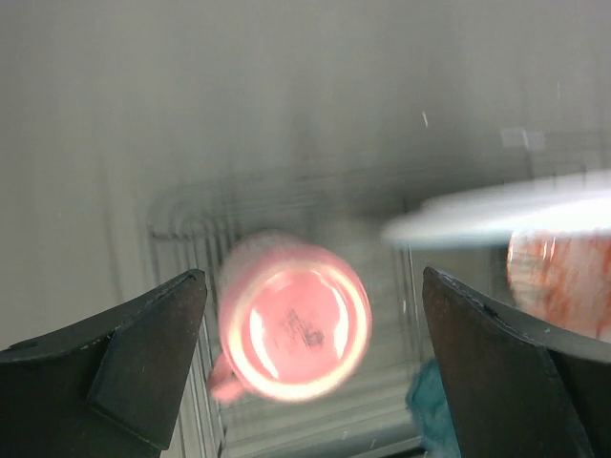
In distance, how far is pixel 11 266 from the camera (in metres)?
0.292

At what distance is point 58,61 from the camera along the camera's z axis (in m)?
0.296

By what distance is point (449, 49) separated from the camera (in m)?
0.375

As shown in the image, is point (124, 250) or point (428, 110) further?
point (428, 110)

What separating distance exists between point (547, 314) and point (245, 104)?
333 mm

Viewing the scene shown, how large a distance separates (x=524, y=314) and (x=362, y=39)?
1.078 feet

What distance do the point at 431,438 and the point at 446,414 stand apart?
0.039 meters

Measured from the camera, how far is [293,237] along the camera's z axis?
1.121 feet

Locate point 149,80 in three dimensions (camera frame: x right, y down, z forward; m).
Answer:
(-0.136, -0.125, 0.311)

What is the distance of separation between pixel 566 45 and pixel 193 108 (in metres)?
0.406

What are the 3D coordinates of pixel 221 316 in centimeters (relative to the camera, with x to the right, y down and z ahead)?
(-4.7, 4.6, 19.7)

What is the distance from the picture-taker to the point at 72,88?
0.298 m

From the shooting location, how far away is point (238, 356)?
0.640 ft

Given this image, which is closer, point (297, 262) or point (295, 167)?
point (297, 262)

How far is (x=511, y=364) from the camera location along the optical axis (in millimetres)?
80

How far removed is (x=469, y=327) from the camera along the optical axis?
4.01 inches

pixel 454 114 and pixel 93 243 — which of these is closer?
pixel 93 243

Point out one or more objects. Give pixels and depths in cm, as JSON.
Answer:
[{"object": "pink cup", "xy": [294, 329], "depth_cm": 20.5}]
